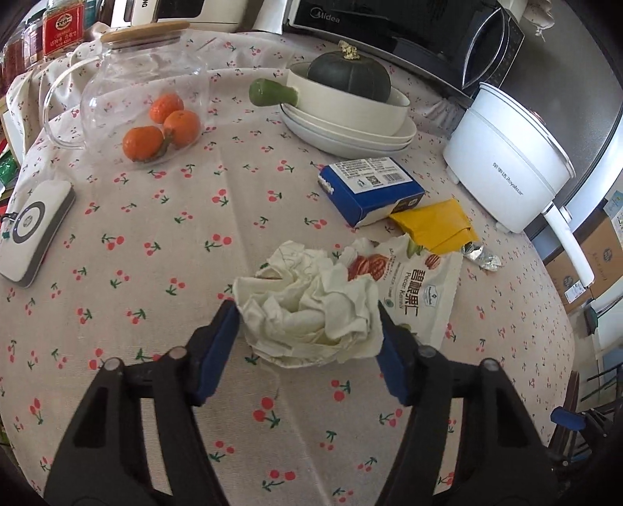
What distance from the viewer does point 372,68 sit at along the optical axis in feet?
0.659

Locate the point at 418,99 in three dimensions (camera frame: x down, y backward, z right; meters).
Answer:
(-0.281, -0.361, 0.228)

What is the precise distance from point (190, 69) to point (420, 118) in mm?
418

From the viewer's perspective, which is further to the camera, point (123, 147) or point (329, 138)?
point (329, 138)

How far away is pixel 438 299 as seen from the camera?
0.154m

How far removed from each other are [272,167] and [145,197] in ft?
0.376

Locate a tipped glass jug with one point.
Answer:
(144,90)

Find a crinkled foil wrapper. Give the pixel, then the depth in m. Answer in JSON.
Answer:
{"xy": [481, 255], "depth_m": 0.198}

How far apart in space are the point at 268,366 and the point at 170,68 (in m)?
0.330

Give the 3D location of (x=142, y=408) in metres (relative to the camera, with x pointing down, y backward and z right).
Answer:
(0.084, -0.081, -0.081)

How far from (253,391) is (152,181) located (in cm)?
17.1

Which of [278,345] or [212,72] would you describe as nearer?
[278,345]

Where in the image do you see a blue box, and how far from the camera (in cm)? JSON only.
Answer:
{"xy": [370, 191], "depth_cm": 18.9}

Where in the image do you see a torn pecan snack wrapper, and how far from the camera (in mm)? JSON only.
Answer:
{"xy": [421, 288], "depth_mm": 159}

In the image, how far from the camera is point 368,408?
113 mm

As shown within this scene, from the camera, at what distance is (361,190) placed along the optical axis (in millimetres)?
187

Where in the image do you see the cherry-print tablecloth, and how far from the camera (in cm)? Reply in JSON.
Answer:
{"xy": [175, 241], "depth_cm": 14.2}

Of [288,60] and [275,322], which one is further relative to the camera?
[288,60]

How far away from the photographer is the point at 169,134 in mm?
180

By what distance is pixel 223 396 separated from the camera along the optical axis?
3.91 inches

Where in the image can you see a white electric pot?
(506,164)

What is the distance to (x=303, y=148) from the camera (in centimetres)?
23.9

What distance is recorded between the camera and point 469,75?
279mm
